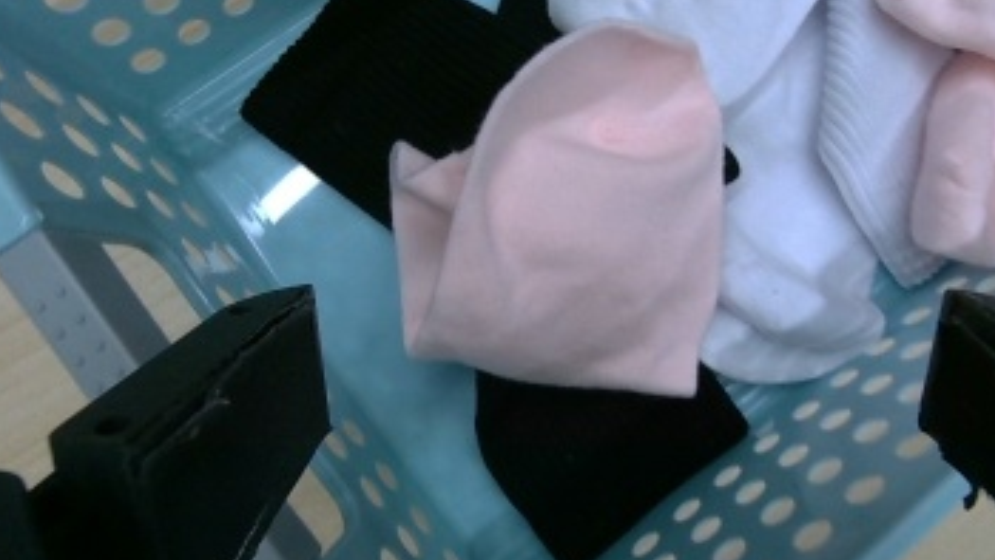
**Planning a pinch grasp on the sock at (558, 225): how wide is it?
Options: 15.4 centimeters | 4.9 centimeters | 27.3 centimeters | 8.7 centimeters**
8.7 centimeters

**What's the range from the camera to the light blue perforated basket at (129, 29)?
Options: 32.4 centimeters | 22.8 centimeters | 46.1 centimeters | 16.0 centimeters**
16.0 centimeters

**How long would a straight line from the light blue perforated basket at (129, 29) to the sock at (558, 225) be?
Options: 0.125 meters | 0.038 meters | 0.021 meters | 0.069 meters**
0.125 meters

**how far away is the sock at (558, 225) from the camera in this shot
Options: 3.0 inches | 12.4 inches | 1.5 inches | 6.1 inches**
6.1 inches

